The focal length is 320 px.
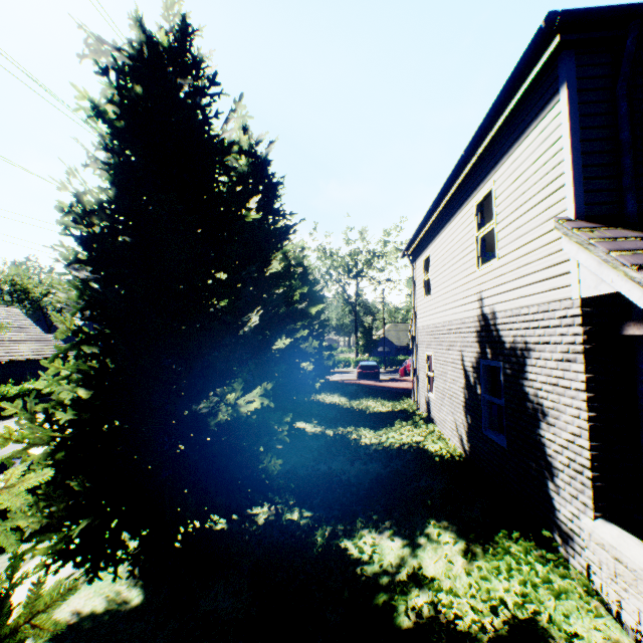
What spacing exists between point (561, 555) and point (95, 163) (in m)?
10.0

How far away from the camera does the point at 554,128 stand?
443 centimetres

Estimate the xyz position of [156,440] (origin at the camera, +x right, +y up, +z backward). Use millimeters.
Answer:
(-3291, -2371, -6402)

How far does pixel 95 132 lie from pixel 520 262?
8.09 metres

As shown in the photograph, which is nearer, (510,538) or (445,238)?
(510,538)

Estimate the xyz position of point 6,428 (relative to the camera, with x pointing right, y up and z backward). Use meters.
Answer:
(-4.75, -1.61, -4.84)

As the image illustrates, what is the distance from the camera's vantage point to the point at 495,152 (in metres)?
6.15

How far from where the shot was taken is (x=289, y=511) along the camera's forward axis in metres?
7.13

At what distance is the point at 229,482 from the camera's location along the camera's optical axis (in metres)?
6.55

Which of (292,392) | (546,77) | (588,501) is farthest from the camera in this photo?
(292,392)

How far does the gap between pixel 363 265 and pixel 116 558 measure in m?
48.4

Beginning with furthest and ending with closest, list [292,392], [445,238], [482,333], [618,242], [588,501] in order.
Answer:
[292,392] > [445,238] > [482,333] > [588,501] > [618,242]

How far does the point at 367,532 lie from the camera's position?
19.4ft

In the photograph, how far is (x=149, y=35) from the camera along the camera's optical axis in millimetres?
6473

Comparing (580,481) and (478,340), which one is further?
(478,340)

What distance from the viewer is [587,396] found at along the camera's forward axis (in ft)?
12.9

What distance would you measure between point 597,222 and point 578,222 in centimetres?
21

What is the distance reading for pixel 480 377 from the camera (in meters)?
7.02

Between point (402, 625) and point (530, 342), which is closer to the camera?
point (402, 625)

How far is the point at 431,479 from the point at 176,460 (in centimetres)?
518

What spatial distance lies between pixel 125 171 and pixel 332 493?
26.6ft

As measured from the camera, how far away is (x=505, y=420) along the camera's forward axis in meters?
5.96

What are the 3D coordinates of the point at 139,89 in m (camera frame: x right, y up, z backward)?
(-3.06, 3.88, -5.39)
